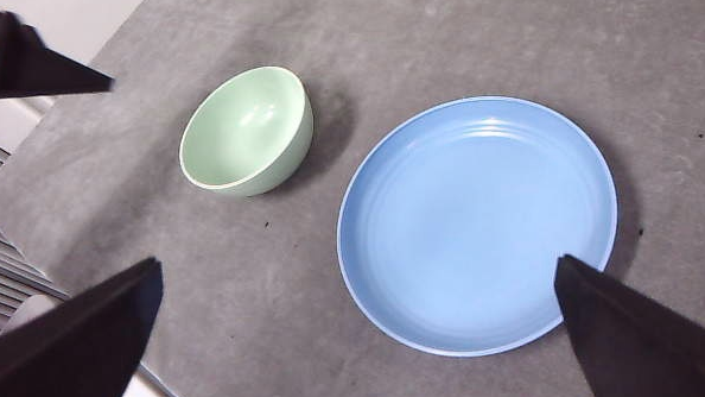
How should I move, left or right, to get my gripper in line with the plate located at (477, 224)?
right
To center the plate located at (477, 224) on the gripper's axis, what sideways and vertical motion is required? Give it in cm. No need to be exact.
right: 9; down: 13
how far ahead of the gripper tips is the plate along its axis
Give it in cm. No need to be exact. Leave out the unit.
24
